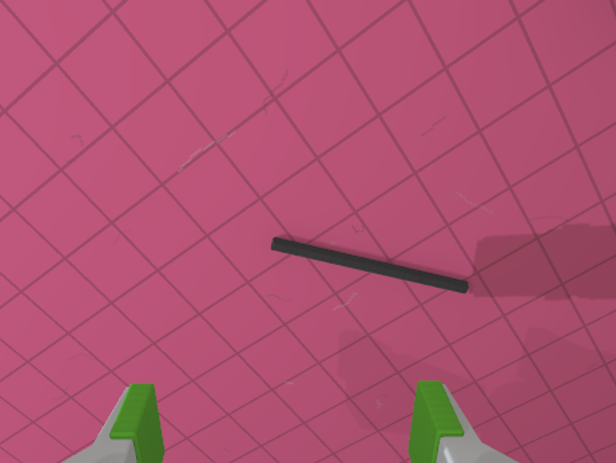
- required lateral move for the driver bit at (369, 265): Right
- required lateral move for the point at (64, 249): Left
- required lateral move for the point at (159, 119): Left
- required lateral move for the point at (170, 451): Left
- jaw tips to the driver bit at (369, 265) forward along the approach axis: 69 millimeters
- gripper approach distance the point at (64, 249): 72 millimeters
